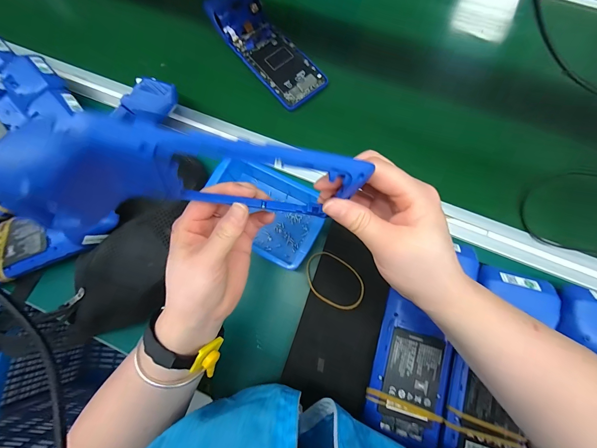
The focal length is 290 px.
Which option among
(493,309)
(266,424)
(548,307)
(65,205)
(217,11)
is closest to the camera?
(65,205)

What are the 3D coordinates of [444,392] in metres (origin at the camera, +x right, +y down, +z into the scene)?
(0.161, 0.185, 0.322)

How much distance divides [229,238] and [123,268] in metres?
0.206

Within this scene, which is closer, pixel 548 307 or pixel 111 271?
pixel 548 307

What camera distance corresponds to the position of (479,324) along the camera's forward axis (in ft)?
0.652

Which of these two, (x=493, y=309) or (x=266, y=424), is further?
(x=266, y=424)

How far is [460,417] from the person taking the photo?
310 mm

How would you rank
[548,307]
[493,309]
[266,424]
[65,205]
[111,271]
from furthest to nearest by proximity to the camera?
1. [111,271]
2. [548,307]
3. [266,424]
4. [493,309]
5. [65,205]

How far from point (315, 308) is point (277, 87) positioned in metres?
0.326

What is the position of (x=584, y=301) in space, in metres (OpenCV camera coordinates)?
(0.300, 0.081, 0.298)

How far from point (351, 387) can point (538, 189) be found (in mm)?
350

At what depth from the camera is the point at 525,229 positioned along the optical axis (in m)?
0.374

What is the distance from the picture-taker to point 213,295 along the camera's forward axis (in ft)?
0.773

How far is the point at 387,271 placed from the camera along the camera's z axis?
19.6cm

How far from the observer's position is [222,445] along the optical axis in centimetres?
23.9

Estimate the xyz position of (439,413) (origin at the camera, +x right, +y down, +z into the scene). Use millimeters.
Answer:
(153, 204, 318)

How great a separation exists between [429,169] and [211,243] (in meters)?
0.378

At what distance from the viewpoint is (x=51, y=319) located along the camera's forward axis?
357mm

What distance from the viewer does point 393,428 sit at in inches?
12.53

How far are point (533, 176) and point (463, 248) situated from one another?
16.5 cm

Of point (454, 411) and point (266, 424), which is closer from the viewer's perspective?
point (266, 424)

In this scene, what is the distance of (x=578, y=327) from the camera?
292 millimetres

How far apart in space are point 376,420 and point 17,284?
1.578ft
